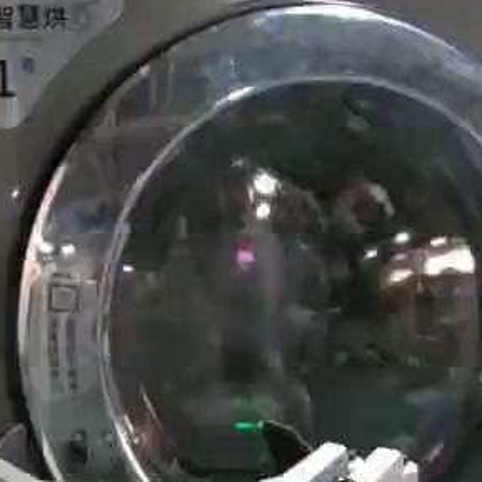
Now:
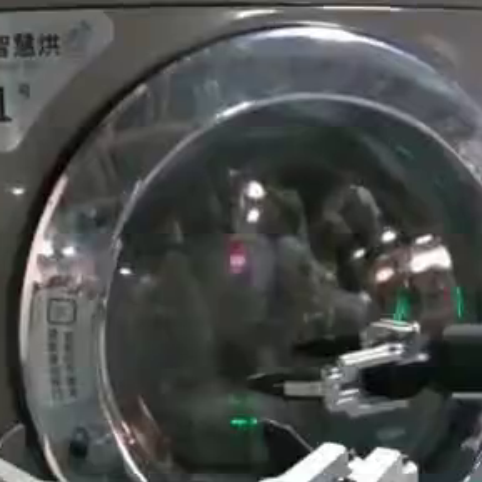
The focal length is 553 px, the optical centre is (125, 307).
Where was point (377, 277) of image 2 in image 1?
[390, 279]
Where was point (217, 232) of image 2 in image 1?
[224, 229]
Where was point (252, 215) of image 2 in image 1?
[261, 211]
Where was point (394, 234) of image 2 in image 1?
[408, 234]
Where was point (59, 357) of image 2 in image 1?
[58, 349]
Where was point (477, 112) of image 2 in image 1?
out of view
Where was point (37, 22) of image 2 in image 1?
out of view
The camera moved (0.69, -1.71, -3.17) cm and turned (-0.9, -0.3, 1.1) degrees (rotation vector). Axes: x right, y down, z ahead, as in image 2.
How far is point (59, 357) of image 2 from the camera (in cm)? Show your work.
Match in image 1: (58, 349)
Lens distortion: small
With the camera's turn undone = (58, 349) rotated by (0.9, 0.3, -1.1) degrees = (62, 341)
Disparity in y = 341 − 357 = -16 px
Pixels from centre = 341 − 307 = 34 px
Depth = (focal length × move down − pixels from centre × move ahead) ÷ disparity = (553 × (-1.71) − 34 × (-3.17)) ÷ (-16) = (-945.63 − (-107.78)) ÷ (-16) = -837.85 ÷ (-16) = 52.4 cm
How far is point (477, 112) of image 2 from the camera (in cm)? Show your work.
Match in image 1: out of view, so can't triangulate
Estimated depth ≈ 53.7 cm
